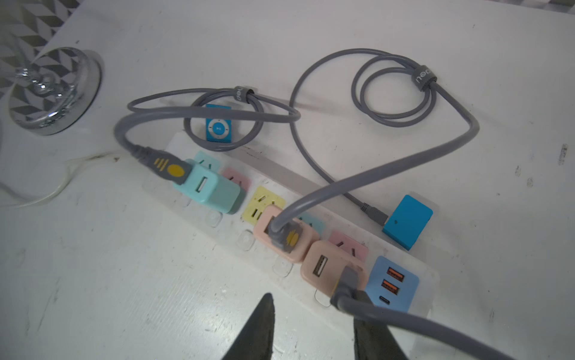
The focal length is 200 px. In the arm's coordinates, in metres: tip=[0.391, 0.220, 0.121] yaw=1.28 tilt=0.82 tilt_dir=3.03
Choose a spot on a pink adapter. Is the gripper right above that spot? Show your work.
Pink adapter: pixel (324, 267)
Going straight down, the gripper lands at: (317, 295)
Gap right in the picture ≈ 0.004 m
Gap up in the picture ≈ 0.015 m
Picture right, in the arm's axes = (cos(yaw), sin(yaw)) = (cos(1.28), sin(1.28)) = (0.287, 0.958)
Picture up, in the arm's axes = (-sin(yaw), cos(yaw)) = (-0.958, 0.287)
Move = gap right × picture right + gap up × picture up = 0.004 × (0.287, 0.958) + 0.015 × (-0.958, 0.287) = (-0.013, 0.008) m
New position = tip + move = (0.391, 0.220) + (-0.013, 0.008) = (0.378, 0.228) m
Distance to move = √((-0.013)² + 0.008²) = 0.015 m
Lined up (within 0.02 m)? 0.015 < 0.02, so yes
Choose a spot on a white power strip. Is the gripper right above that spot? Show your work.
White power strip: pixel (214, 218)
Going straight down, the gripper lands at: (317, 295)
Gap right in the picture ≈ -0.102 m
Gap up in the picture ≈ 0.053 m
Picture right, in the arm's axes = (cos(yaw), sin(yaw)) = (cos(1.28), sin(1.28)) = (0.287, 0.958)
Picture up, in the arm's axes = (-sin(yaw), cos(yaw)) = (-0.958, 0.287)
Move = gap right × picture right + gap up × picture up = -0.102 × (0.287, 0.958) + 0.053 × (-0.958, 0.287) = (-0.080, -0.083) m
New position = tip + move = (0.391, 0.220) + (-0.080, -0.083) = (0.311, 0.137) m
Distance to move = √((-0.080)² + (-0.083)²) = 0.115 m
Lined up (within 0.02 m)? 0.115 ≥ 0.02, so no
